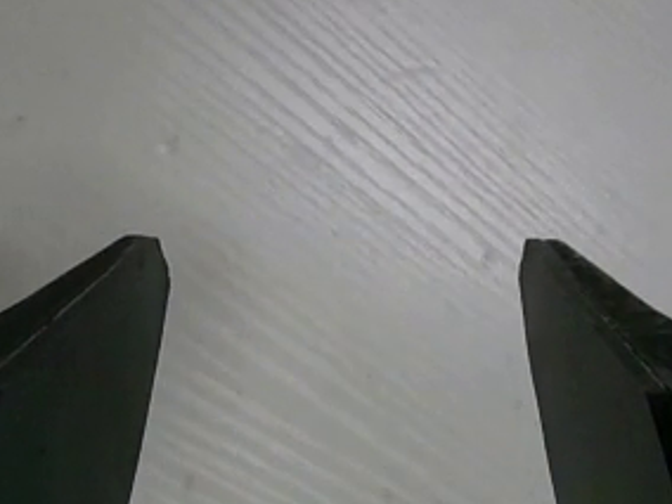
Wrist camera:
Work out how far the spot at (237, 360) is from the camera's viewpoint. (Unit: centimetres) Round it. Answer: It's 23cm away.
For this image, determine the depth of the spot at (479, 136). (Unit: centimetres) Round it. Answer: Close to 24cm.
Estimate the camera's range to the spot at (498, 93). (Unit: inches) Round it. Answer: Maybe 10in.
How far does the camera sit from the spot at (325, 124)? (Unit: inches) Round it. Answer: Somewhere near 9in.
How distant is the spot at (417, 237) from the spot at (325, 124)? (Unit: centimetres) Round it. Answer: Straight line: 4cm.
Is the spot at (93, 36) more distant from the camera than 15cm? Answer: yes
